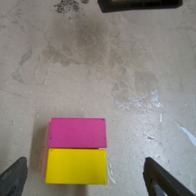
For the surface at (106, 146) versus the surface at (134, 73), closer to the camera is the surface at (106, 146).
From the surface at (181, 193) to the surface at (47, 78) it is 19 cm.
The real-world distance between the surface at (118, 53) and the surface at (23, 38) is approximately 18 cm.
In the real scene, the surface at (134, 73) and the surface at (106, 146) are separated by 14 cm, point to point.
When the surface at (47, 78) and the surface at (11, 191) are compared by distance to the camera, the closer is the surface at (11, 191).
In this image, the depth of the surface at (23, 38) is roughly 21 cm.
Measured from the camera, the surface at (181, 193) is 7 cm away.
